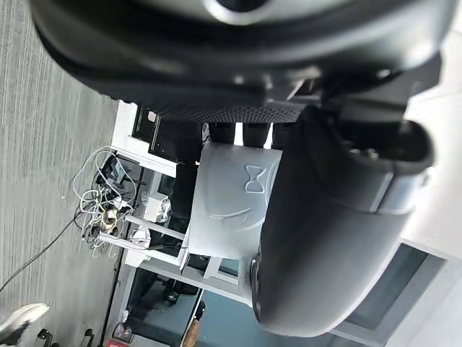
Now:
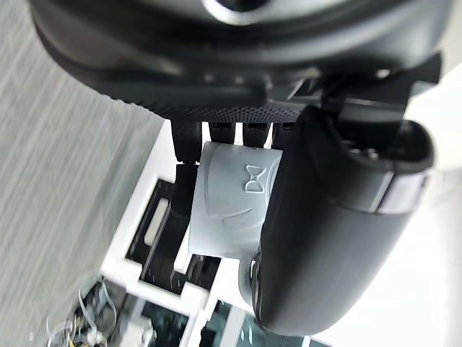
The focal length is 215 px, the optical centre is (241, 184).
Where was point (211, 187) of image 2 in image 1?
moved
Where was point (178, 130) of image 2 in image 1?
on the gripper
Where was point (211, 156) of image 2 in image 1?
moved
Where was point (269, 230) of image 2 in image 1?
on the gripper
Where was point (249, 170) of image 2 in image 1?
moved
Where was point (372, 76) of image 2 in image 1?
on the gripper
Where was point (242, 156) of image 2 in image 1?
moved
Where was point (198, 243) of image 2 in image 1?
moved
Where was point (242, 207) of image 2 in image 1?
moved
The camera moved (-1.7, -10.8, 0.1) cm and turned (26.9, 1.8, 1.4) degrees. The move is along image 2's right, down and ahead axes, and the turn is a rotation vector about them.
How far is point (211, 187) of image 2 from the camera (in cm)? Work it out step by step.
Same point in image 1: it moved, so can't triangulate
Depth ≈ 11.0 cm
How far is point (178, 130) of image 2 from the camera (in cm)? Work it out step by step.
Same point in image 1: it moves with the camera, so can't triangulate
Depth ≈ 11.8 cm
